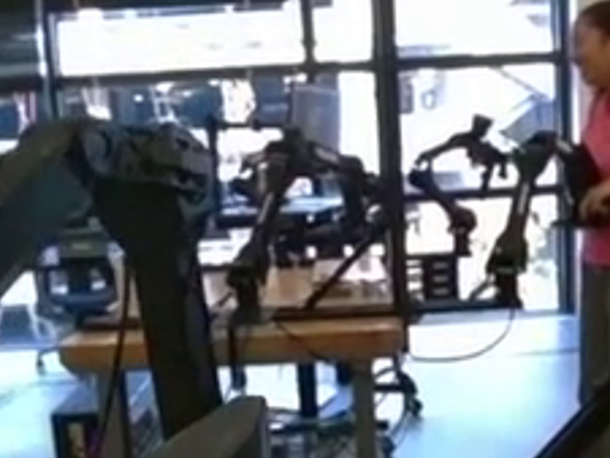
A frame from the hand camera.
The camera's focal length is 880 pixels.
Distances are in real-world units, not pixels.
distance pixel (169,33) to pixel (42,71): 26.2 in.
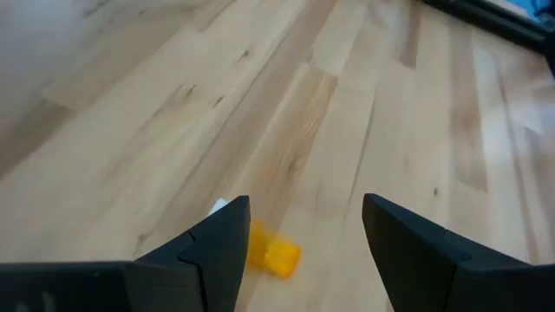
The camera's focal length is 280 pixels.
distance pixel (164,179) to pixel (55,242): 2.8 in.
